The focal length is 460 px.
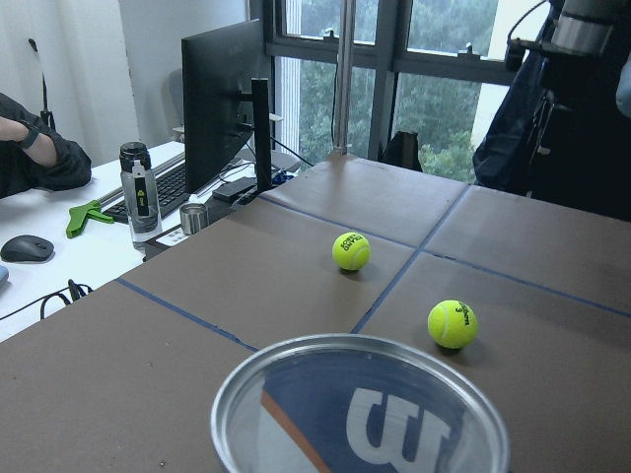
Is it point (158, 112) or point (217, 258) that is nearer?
point (217, 258)

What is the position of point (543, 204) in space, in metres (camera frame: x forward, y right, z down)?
(1.122, 0.557, -0.085)

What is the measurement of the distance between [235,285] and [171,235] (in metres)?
0.279

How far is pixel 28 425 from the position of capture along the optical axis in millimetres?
519

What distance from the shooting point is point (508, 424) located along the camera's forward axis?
553 millimetres

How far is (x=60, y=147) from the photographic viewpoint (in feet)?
4.016

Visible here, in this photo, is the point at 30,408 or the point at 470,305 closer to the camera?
the point at 30,408

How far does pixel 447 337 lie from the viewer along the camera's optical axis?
637mm

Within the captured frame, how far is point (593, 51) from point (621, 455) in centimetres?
50.7

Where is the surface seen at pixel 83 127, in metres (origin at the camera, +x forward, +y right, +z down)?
(2.448, -1.244, -0.597)

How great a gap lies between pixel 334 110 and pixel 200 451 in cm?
100.3

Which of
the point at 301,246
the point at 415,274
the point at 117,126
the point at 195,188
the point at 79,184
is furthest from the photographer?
the point at 117,126

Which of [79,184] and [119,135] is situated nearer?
[79,184]

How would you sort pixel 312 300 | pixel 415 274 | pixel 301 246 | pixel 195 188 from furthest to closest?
pixel 195 188 > pixel 301 246 > pixel 415 274 > pixel 312 300

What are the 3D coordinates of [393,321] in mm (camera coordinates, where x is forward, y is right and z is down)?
(711, 121, 128)

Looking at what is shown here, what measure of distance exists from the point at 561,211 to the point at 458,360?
637 mm

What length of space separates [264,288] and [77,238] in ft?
1.864

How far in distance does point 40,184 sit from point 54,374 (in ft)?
2.928

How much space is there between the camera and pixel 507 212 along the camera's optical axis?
1074mm

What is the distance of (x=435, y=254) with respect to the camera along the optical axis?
895 mm

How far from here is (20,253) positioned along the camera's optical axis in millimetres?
972

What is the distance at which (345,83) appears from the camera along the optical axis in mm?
1235

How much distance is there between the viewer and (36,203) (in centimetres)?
122.0
